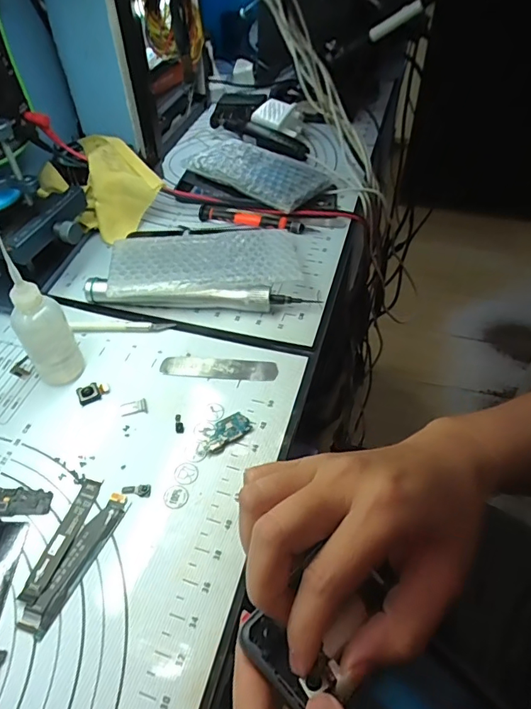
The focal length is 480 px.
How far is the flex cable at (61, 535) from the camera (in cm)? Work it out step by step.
Edges: (96, 481), (24, 603)
Physical size ≈ 9.1 cm
Size in pixels = √((96 - 24)² + (603 - 481)²) = 142 px
Distance = focal length × physical size / size in pixels = 480 × 9.1 / 142 = 30.8 cm
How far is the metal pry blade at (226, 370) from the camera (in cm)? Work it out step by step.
Edges: (161, 364), (278, 373)
Physical size ≈ 9.6 cm
Size in pixels = √((278 - 161)² + (373 - 364)²) = 117 px
Distance = focal length × physical size / size in pixels = 480 × 9.6 / 117 = 39.4 cm
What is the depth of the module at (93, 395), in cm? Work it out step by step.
Edges: (78, 398), (109, 386)
Physical size ≈ 2.7 cm
Size in pixels = √((109 - 78)² + (398 - 386)²) = 33 px
Distance = focal length × physical size / size in pixels = 480 × 2.7 / 33 = 39.3 cm
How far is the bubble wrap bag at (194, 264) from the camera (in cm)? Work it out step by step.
Edges: (109, 264), (299, 258)
Physical size ≈ 18.1 cm
Size in pixels = √((299 - 109)² + (264 - 258)²) = 190 px
Distance = focal length × physical size / size in pixels = 480 × 18.1 / 190 = 45.7 cm
